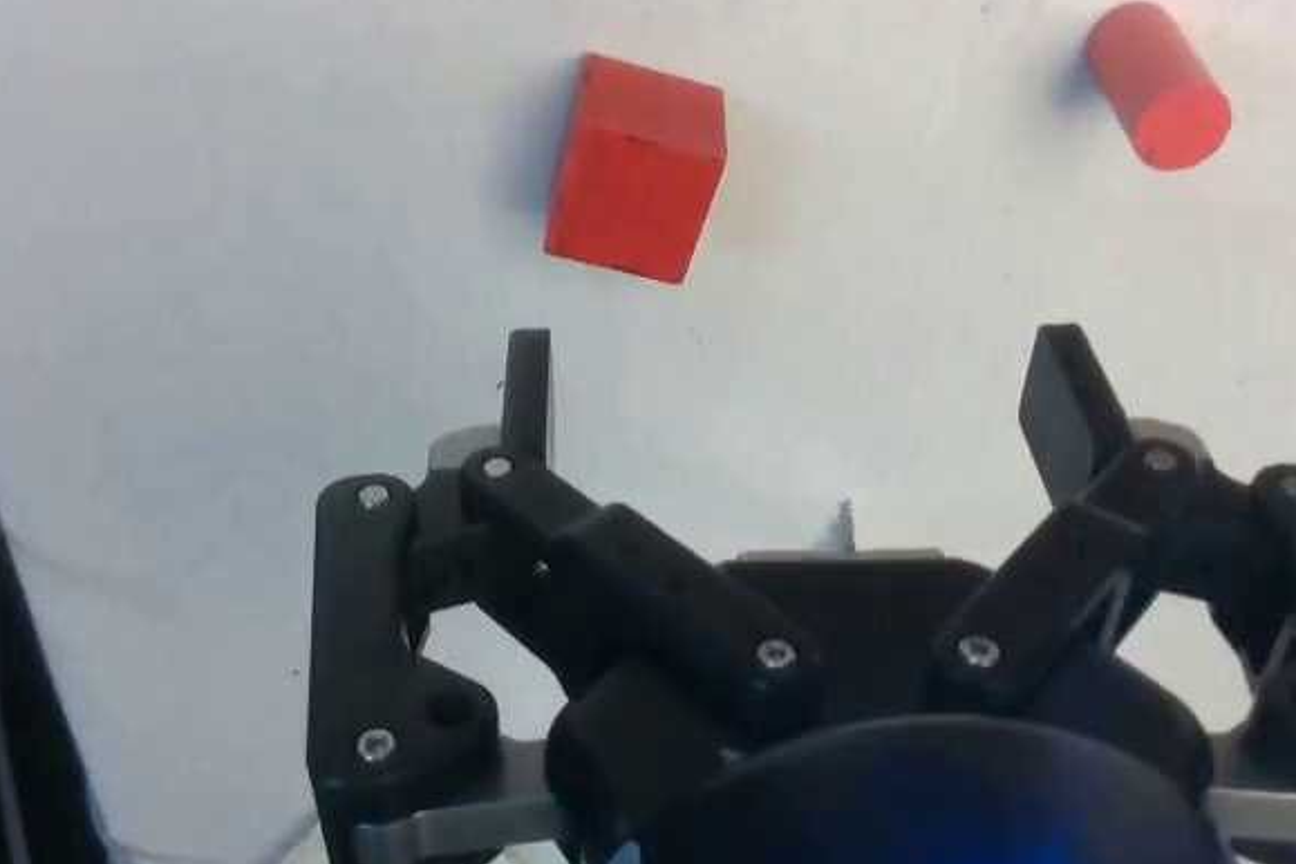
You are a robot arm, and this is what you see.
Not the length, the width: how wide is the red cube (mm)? 50
